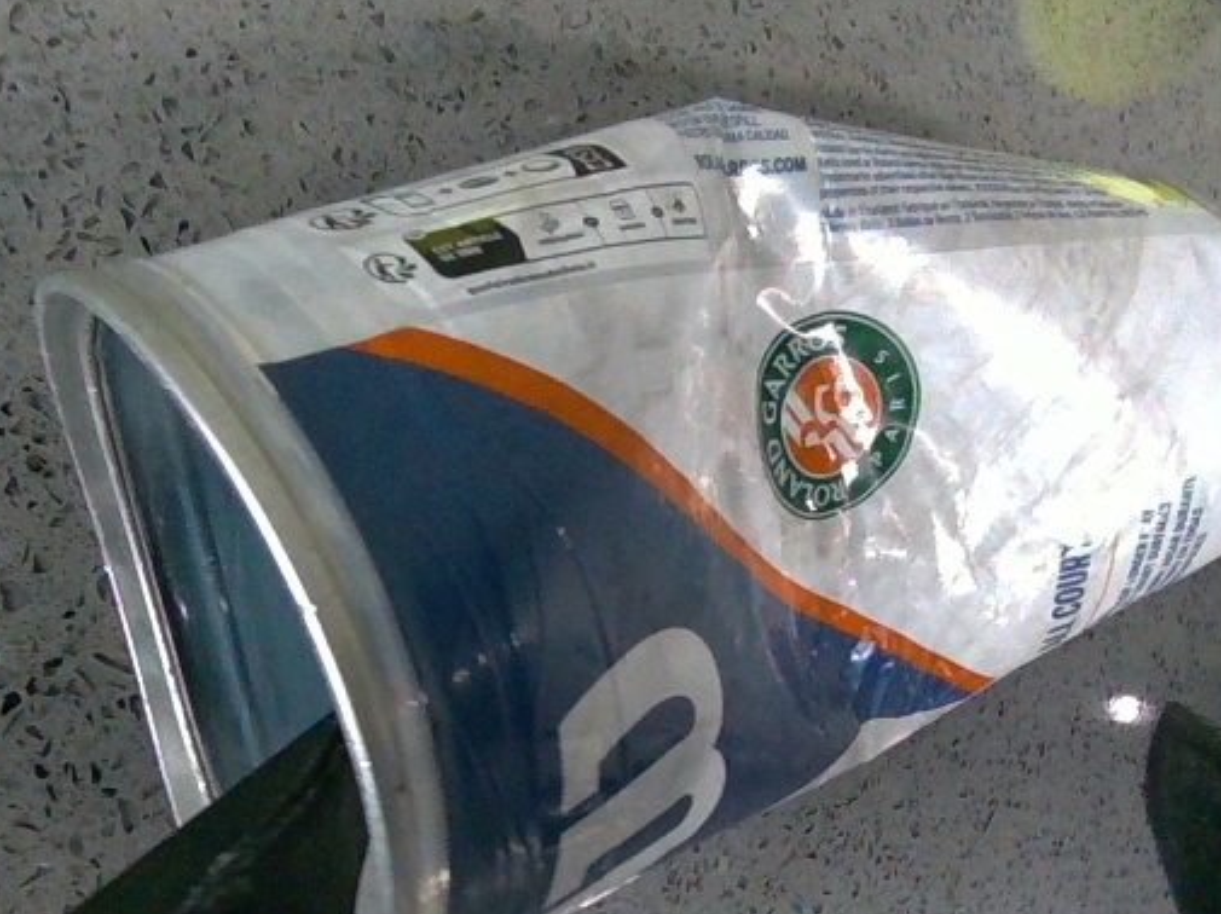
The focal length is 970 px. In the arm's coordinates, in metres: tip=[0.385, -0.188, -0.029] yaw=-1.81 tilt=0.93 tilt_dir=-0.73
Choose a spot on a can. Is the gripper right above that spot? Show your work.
Can: at (545, 465)
Where the gripper would land: (706, 746)
Error right in the image ~ -0.026 m
Error up in the image ~ 0.026 m
Image right, in the arm's axes = (cos(yaw), sin(yaw)) = (cos(-1.81), sin(-1.81)) = (-0.237, -0.972)
Image up, in the arm's axes = (-sin(yaw), cos(yaw)) = (0.972, -0.237)
Move = error right * image right + error up * image up = -0.026 * (-0.237, -0.972) + 0.026 * (0.972, -0.237) = (0.031, 0.019) m
Target = tip + move = (0.385, -0.188) + (0.031, 0.019) = (0.416, -0.169) m
Length of the move = sqrt(0.031**2 + 0.019**2) = 0.036 m
Lined up (within 0.02 m)? 0.036 >= 0.02, so no
